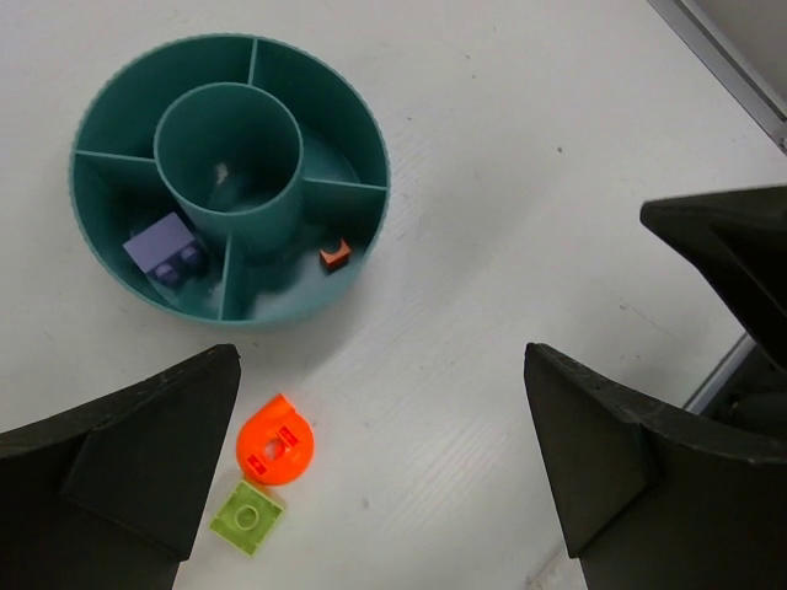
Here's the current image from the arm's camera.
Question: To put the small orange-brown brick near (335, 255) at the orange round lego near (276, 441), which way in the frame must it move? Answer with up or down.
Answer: down

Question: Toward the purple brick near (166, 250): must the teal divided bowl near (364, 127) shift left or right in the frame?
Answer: left

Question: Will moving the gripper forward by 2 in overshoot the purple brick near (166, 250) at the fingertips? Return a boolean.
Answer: False

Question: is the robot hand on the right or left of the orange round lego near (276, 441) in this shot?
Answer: right

